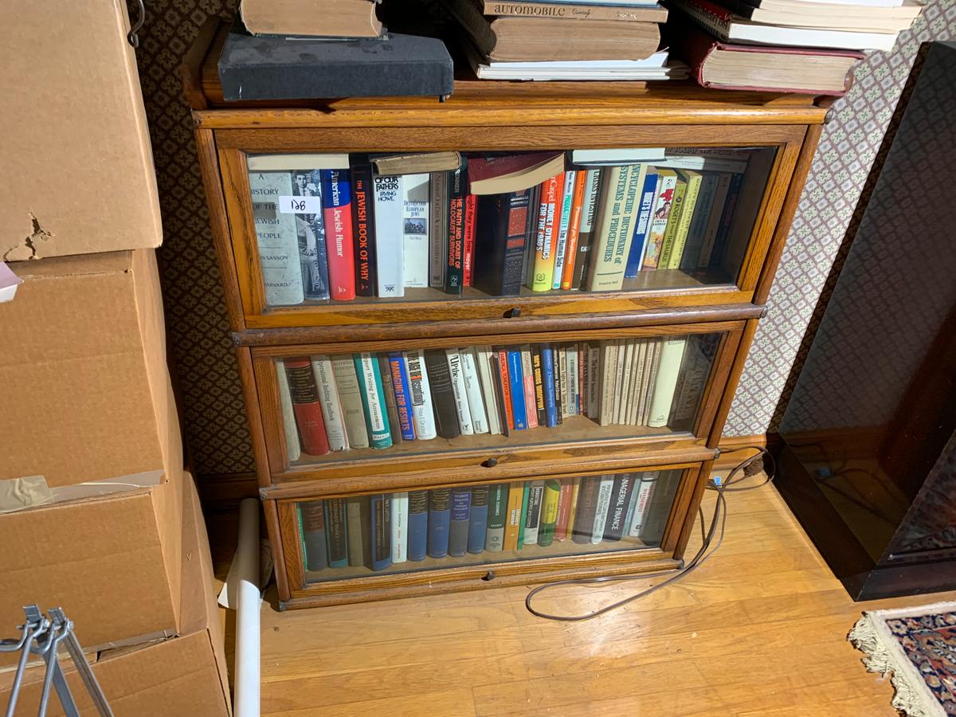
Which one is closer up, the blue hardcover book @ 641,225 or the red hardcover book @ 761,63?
the red hardcover book

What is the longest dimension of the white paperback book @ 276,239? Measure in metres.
about 0.21 m

